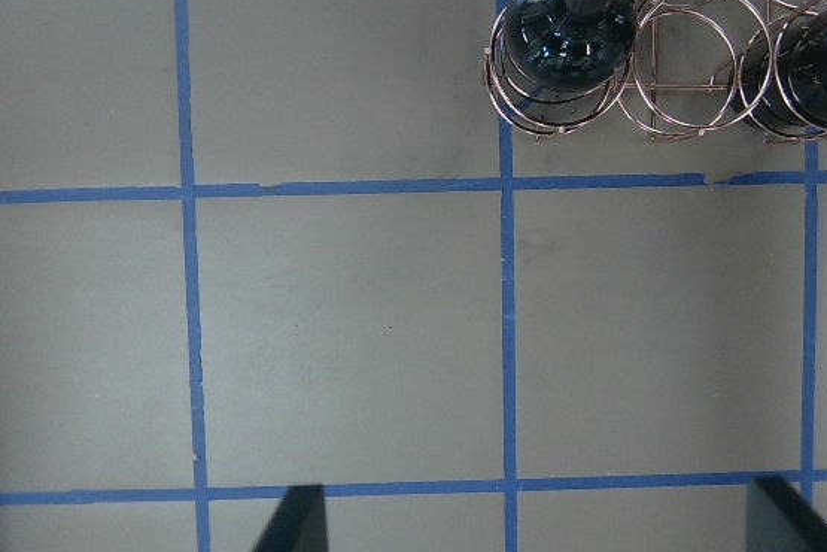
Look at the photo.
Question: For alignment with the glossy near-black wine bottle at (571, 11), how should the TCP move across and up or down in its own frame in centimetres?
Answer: Move 3.1 cm to the right and 15.3 cm up to align with the glossy near-black wine bottle at (571, 11).

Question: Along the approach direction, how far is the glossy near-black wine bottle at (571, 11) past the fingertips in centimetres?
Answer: About 18.4 cm along the axis.

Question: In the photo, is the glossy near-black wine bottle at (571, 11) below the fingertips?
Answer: No.

